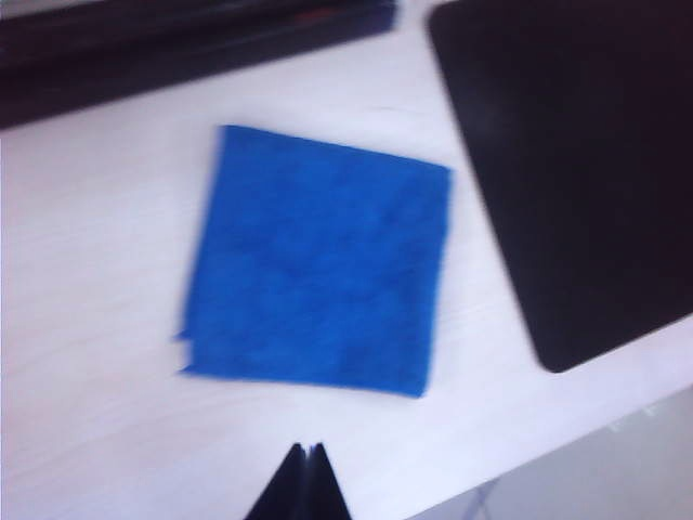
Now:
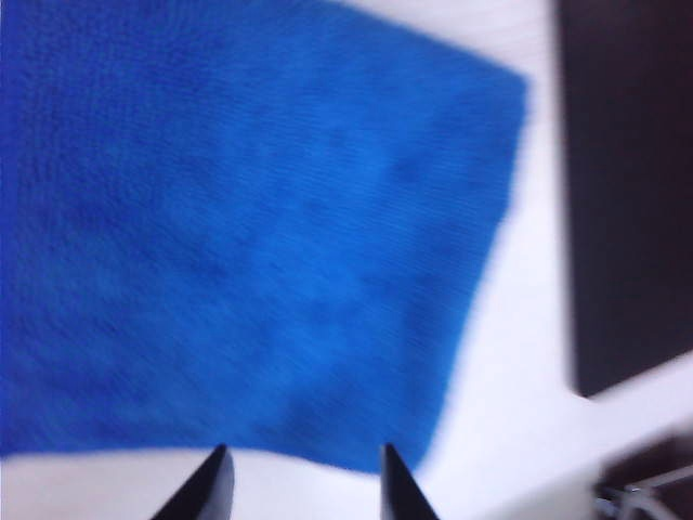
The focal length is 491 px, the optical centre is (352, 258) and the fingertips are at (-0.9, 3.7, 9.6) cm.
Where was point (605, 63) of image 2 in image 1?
[497, 157]
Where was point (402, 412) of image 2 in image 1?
[407, 355]
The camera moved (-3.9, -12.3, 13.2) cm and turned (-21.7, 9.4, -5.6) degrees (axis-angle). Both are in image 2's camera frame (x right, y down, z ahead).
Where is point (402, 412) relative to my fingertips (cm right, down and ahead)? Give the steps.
In image 1: (407, 355)
Lens distortion: small
Without the rotation = (407, 355) rotated by (21.7, -9.4, 5.6) degrees = (325, 168)
Shift in y = 168 − 412 = -244 px
Pixels from centre = 168 − 258 = -90 px
Depth = (focal length × move down − pixels from centre × move ahead) ÷ shift = (491 × (-12.3) − (-90) × 13.2) ÷ (-244) = (-6039.3 − (-1188)) ÷ (-244) = -4851.3 ÷ (-244) = 19.9 cm
Right of the camera = (x − centre x) × depth ÷ focal length = (402 − 352) × 19.9 ÷ 491 = 2.0 cm
Down from the camera = (y − centre y) × depth ÷ focal length = (412 − 258) × 19.9 ÷ 491 = 6.2 cm
Offset = (right, down, depth) − fingertips = (2.0, 6.2, 19.9) − (-0.9, 3.7, 9.6) = (2.9, 2.5, 10.3) cm
If I closed now, would that point be between the fingertips? no
